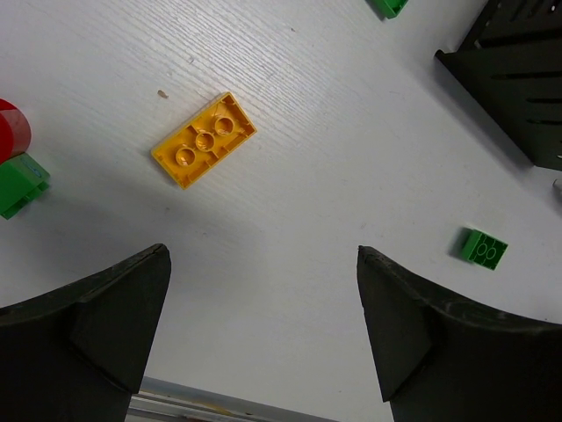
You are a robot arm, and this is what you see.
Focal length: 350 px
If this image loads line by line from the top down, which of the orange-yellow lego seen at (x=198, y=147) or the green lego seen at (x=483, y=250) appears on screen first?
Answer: The orange-yellow lego.
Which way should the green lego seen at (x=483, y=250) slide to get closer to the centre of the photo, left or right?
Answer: Left.
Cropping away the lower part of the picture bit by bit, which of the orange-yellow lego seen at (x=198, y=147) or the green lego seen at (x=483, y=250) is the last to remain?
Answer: The orange-yellow lego.
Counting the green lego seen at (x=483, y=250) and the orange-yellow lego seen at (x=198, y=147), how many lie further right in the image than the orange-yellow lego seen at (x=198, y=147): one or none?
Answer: One.
